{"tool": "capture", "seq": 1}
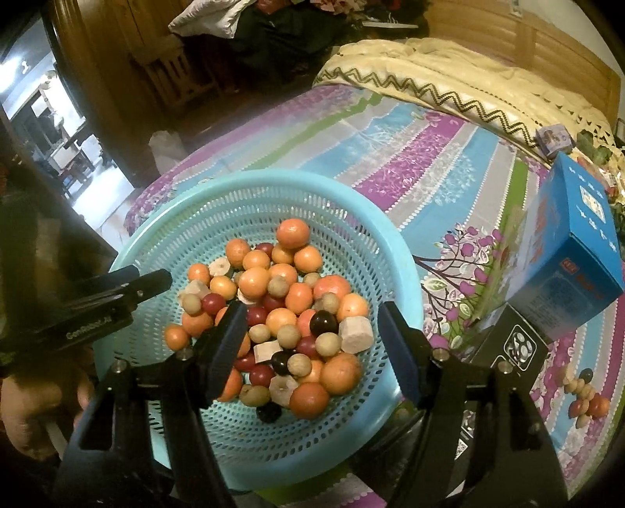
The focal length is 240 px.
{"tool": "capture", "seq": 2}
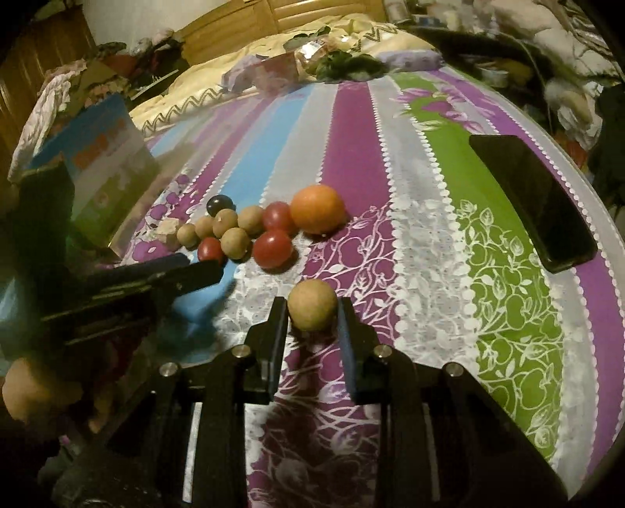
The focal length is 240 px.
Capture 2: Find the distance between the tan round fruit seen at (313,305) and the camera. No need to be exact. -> ~4 inches
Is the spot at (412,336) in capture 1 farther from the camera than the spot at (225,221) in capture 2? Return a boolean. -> false
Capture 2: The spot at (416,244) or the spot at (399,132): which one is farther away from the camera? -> the spot at (399,132)
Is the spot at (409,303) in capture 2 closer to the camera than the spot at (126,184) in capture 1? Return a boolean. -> true
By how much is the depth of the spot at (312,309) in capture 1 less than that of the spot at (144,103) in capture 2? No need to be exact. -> 26 inches
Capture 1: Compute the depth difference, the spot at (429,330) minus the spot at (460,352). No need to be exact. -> ~3 inches
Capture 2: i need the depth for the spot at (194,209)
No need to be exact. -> ~10 inches
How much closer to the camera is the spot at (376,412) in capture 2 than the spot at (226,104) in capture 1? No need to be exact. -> 36 inches
